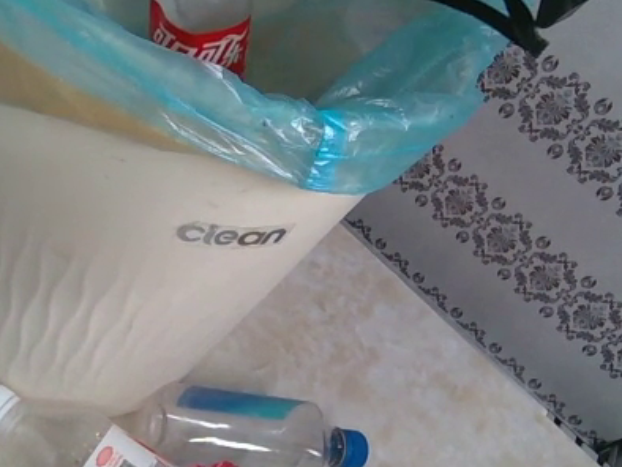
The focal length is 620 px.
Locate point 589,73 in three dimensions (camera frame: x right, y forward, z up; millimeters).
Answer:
(241, 583, 138)

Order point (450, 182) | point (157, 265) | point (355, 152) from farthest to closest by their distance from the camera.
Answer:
point (450, 182) > point (157, 265) > point (355, 152)

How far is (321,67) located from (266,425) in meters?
0.23

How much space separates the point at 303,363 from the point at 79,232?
32.2 centimetres

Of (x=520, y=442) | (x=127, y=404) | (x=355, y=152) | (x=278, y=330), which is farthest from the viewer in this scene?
(x=520, y=442)

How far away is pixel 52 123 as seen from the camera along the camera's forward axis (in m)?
0.21

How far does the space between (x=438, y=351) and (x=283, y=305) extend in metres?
0.17

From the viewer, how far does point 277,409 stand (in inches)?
16.62

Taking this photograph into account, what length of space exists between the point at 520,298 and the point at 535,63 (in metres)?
0.25

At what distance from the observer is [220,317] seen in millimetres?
334

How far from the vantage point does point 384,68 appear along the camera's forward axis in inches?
10.94

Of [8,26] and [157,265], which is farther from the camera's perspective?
[157,265]

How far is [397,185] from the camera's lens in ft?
2.35

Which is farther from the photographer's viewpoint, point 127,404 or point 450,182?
point 450,182

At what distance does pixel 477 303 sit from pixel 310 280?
0.745 ft

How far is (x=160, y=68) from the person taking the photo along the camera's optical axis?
0.612 ft

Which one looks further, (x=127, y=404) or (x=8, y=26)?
(x=127, y=404)

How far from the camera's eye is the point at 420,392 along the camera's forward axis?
585 mm

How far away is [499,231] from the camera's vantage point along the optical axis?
2.236 feet

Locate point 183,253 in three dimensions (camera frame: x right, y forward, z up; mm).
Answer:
(-54, 259, -8)

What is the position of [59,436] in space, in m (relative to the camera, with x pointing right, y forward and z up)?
(-0.152, 0.352, -0.122)

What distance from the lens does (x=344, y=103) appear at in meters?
0.22

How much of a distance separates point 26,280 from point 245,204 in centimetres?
12.2
